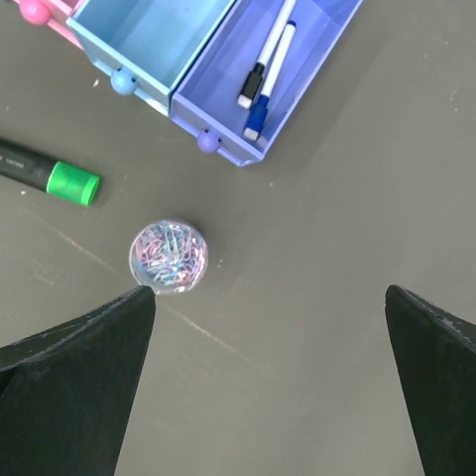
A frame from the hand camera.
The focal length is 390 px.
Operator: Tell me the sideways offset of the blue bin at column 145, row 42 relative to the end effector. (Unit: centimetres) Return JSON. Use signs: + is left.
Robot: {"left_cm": 10.6}
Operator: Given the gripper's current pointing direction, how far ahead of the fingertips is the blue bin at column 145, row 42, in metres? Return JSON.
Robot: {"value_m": 0.251}
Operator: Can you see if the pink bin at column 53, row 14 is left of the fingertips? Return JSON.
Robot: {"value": true}
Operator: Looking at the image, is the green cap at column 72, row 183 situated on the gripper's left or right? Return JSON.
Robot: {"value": "left"}
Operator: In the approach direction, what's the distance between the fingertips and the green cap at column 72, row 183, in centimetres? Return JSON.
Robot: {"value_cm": 15.0}
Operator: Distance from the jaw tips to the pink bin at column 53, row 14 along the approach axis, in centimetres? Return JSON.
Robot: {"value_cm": 21.9}
